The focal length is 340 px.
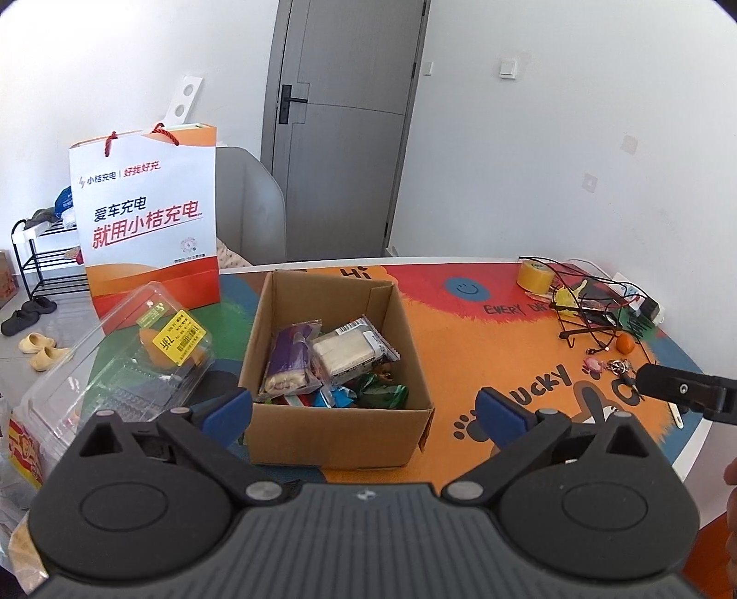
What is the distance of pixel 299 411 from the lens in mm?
238

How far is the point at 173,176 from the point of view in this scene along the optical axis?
0.351 meters

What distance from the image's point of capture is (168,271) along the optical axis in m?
0.412

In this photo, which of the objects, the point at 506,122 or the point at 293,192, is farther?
the point at 293,192

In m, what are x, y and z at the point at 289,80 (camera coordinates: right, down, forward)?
(-0.401, -1.224, 1.516)

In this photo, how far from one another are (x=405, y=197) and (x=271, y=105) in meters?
0.971

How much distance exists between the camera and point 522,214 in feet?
3.819

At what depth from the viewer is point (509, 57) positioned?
103.1 cm

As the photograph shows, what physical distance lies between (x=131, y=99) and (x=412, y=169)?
1673 millimetres

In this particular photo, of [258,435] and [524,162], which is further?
[524,162]

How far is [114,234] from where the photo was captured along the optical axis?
0.336 meters

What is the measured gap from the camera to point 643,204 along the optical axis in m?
0.686

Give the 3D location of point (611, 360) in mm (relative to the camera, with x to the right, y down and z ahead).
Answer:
(455, 95, 507)

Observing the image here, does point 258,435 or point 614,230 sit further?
point 614,230

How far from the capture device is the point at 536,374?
1.492ft

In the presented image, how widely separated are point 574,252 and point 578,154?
32.7 cm

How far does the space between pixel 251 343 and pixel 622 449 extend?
0.271 m

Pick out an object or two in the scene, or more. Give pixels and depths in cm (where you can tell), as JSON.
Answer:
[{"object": "purple wrapped snack", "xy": [290, 360], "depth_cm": 33.5}, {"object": "counter", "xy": [483, 350], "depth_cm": 49.0}, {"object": "clear plastic clamshell container", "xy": [124, 360]}]
